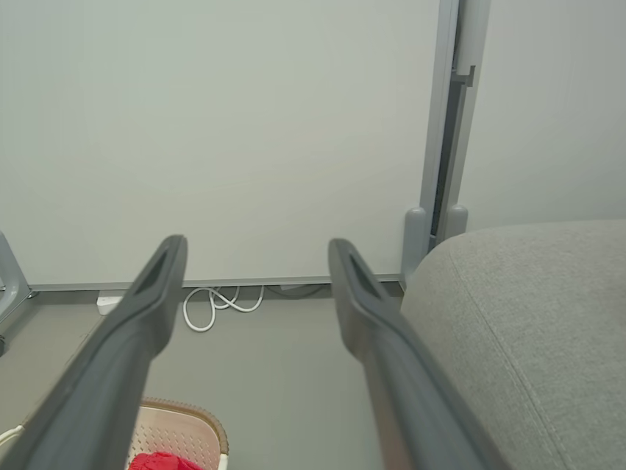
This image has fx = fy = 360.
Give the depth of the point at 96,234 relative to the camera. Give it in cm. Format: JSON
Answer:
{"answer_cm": 76.4}
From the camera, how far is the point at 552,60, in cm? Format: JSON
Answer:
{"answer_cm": 63.6}
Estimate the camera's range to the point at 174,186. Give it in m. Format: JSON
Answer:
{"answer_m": 0.717}
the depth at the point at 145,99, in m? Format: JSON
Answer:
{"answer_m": 0.630}
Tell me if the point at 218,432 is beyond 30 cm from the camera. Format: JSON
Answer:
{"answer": true}
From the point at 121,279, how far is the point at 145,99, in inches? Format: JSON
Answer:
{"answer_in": 17.4}
